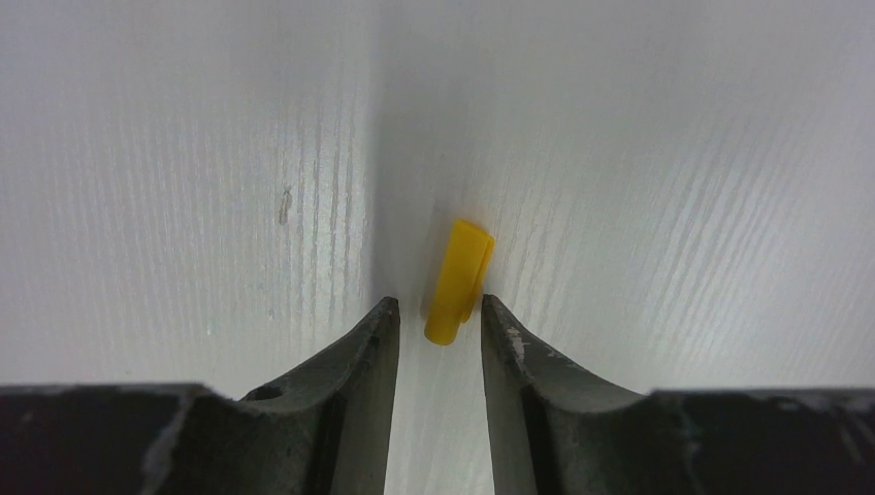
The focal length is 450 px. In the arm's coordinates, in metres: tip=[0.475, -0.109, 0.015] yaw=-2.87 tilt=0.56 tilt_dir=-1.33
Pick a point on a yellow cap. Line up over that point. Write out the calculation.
Yellow cap: at (468, 248)
Where the gripper would land: (438, 304)
Gap right in the image ≈ 0.009 m
Gap up in the image ≈ 0.022 m
Image right, in the arm's axes = (cos(yaw), sin(yaw)) = (cos(-2.87), sin(-2.87)) = (-0.963, -0.268)
Image up, in the arm's axes = (-sin(yaw), cos(yaw)) = (0.268, -0.963)
Move = gap right × image right + gap up × image up = 0.009 × (-0.963, -0.268) + 0.022 × (0.268, -0.963) = (-0.003, -0.024) m
Target = tip + move = (0.475, -0.109) + (-0.003, -0.024) = (0.472, -0.133) m
Length of the move = √((-0.003)² + (-0.024)²) = 0.024 m
Lined up to begin with (within 0.02 m)? 0.024 ≥ 0.02, so no
